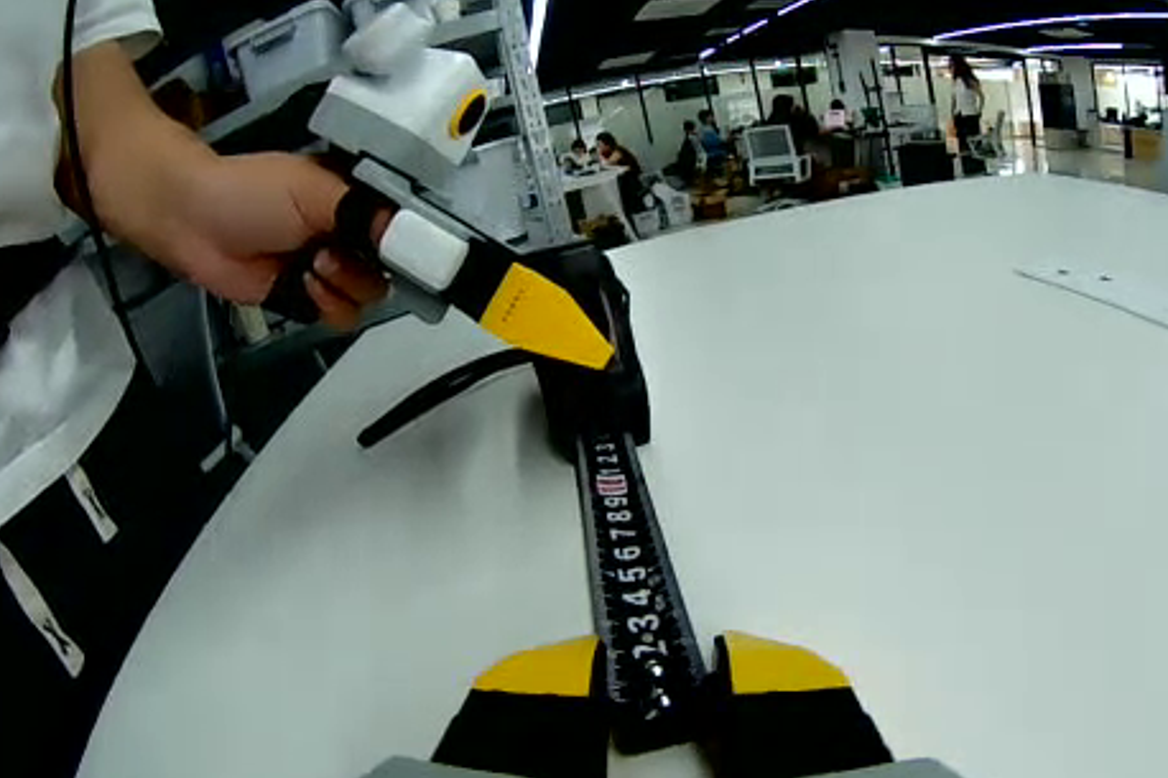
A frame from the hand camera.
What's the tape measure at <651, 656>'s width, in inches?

approx. 0.8 in

